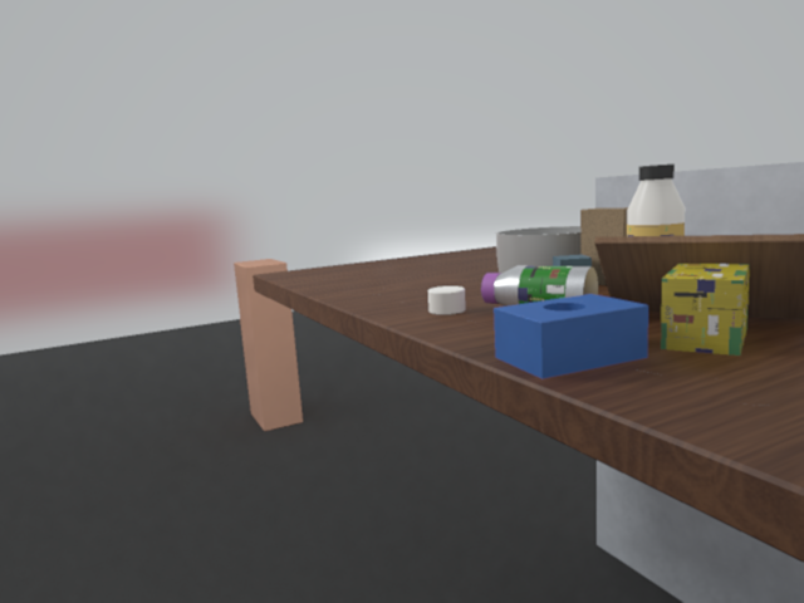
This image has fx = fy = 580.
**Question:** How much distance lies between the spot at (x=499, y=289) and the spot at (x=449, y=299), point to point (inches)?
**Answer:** 2.0in

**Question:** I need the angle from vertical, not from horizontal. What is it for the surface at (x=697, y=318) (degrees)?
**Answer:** 0 degrees

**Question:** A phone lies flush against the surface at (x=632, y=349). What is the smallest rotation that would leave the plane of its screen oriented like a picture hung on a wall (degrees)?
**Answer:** 0 degrees

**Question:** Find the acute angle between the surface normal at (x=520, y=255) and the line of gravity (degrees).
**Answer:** 88 degrees

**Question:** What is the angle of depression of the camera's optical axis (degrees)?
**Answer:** 10 degrees

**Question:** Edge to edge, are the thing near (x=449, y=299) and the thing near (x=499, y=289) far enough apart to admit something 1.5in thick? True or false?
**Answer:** false

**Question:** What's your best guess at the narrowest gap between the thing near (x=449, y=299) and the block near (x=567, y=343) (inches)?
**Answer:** 5.9in

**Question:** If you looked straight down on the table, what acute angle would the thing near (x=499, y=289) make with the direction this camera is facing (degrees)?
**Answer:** 55 degrees

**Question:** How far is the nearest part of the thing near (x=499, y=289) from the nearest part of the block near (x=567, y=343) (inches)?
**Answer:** 2.3in

